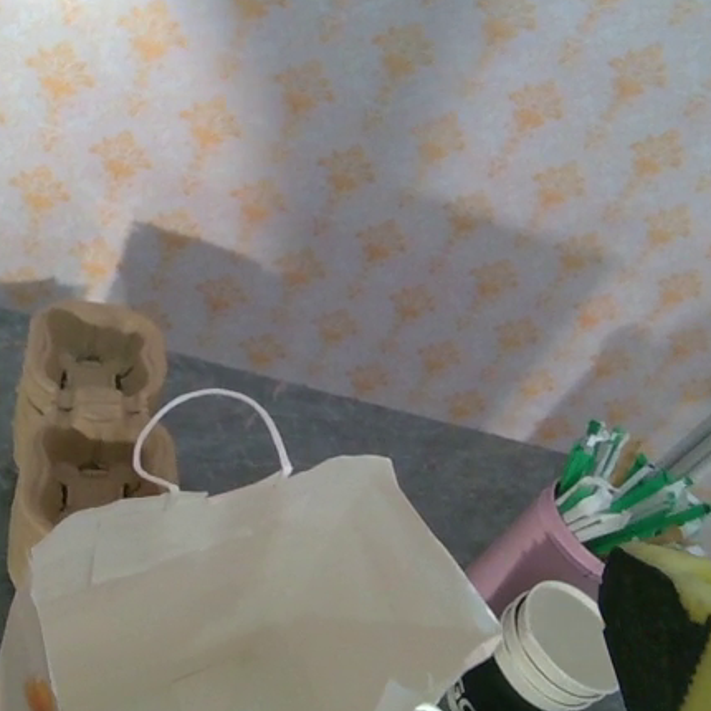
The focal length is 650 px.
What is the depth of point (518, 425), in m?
0.896
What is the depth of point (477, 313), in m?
0.772
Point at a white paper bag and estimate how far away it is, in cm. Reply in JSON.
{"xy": [273, 607], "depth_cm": 44.2}
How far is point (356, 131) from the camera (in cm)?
62.9
